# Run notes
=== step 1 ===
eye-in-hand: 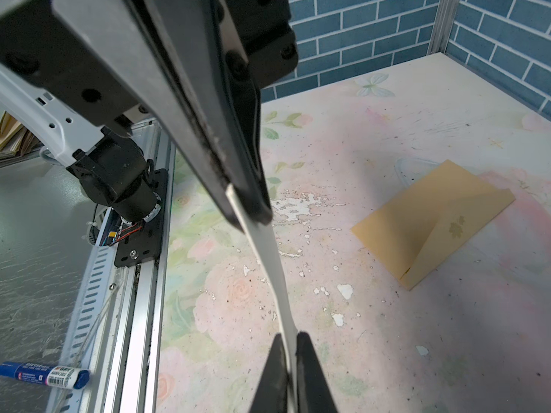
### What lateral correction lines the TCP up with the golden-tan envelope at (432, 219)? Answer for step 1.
The left/right displacement of the golden-tan envelope at (432, 219) relative to the tool tip is 21.9 centimetres right.

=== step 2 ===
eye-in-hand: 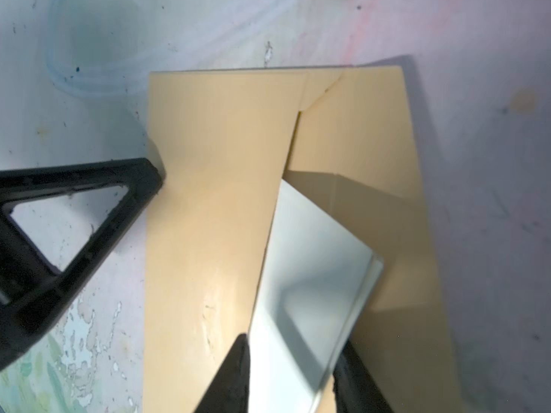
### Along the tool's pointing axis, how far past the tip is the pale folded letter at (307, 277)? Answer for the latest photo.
Depth-wise, along the approach, the pale folded letter at (307, 277) lies in front of the fingers by 1.1 centimetres.

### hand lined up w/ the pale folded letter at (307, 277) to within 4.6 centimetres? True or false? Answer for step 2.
true

